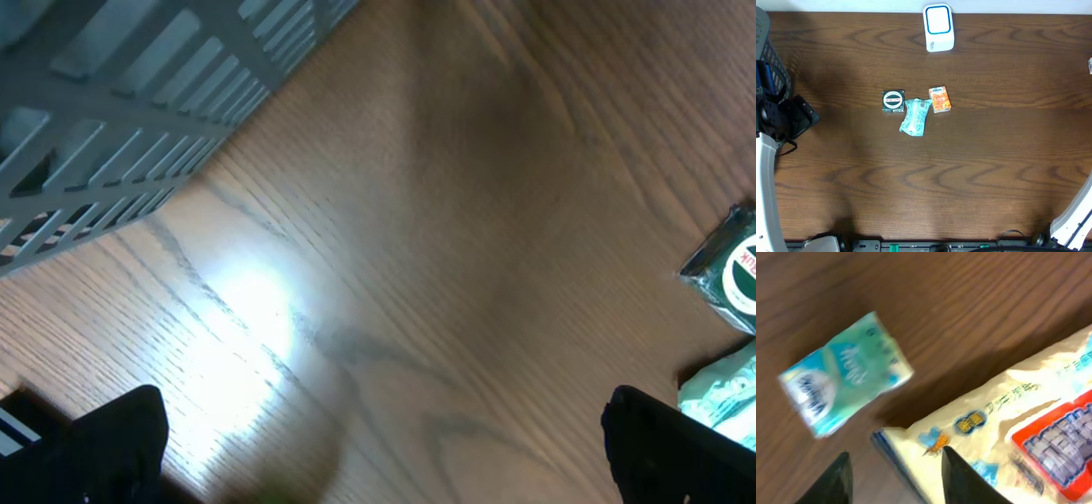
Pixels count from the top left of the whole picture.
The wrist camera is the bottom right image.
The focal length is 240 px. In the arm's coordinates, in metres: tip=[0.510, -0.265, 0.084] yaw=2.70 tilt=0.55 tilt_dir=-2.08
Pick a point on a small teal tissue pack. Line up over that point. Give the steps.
Small teal tissue pack: at (845, 374)
Where the gripper would land: (887, 449)
Error right in the picture ≈ -0.027 m
Error up in the picture ≈ 0.047 m
Picture right, in the arm's axes = (cos(yaw), sin(yaw)) = (cos(2.70), sin(2.70)) = (-0.904, 0.427)
Picture up, in the arm's axes = (-sin(yaw), cos(yaw)) = (-0.427, -0.904)
Move = error right × picture right + error up × picture up = -0.027 × (-0.904, 0.427) + 0.047 × (-0.427, -0.904) = (0.004, -0.054) m
Target = tip + move = (0.510, -0.265) + (0.004, -0.054) = (0.514, -0.319) m
Distance to move = √(0.004² + (-0.054)²) = 0.054 m
Already lined up (within 0.02 m)? 0.054 ≥ 0.02, so no
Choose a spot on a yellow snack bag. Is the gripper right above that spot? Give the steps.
Yellow snack bag: at (1040, 421)
Where the gripper would land: (887, 449)
Error right in the picture ≈ 0.098 m
Error up in the picture ≈ 0.018 m
Picture right, in the arm's axes = (cos(yaw), sin(yaw)) = (cos(2.70), sin(2.70)) = (-0.904, 0.427)
Picture up, in the arm's axes = (-sin(yaw), cos(yaw)) = (-0.427, -0.904)
Move = error right × picture right + error up × picture up = 0.098 × (-0.904, 0.427) + 0.018 × (-0.427, -0.904) = (-0.096, 0.026) m
Target = tip + move = (0.510, -0.265) + (-0.096, 0.026) = (0.414, -0.239) m
Distance to move = √((-0.096)² + 0.026²) = 0.099 m
Lined up (within 0.02 m)? 0.099 ≥ 0.02, so no
